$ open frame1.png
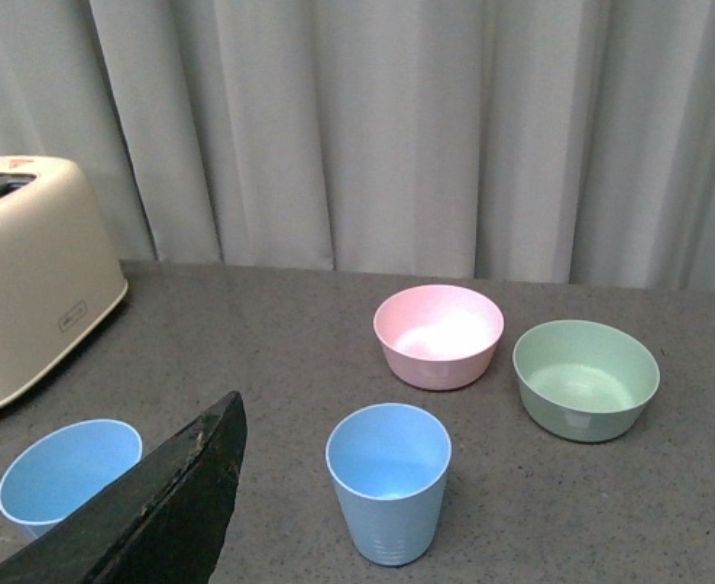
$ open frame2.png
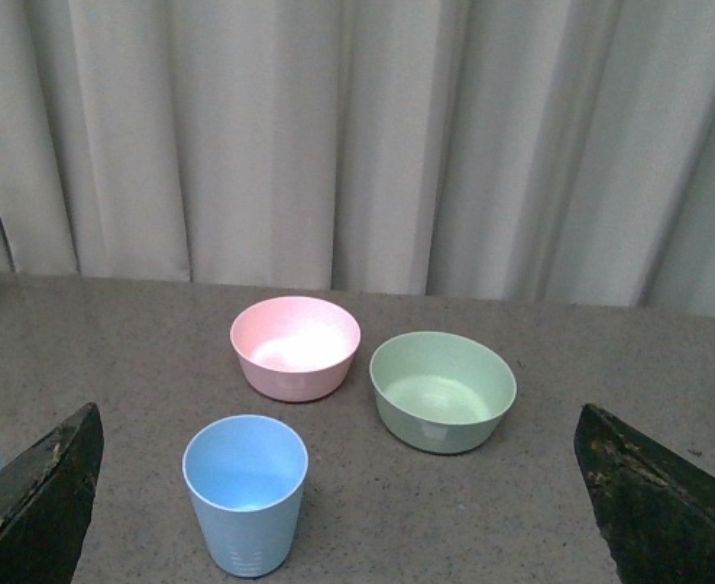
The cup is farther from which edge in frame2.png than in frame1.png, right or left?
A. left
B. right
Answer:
B. right
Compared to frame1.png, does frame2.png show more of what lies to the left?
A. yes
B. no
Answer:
B. no
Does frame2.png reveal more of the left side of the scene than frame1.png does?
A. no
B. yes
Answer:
A. no
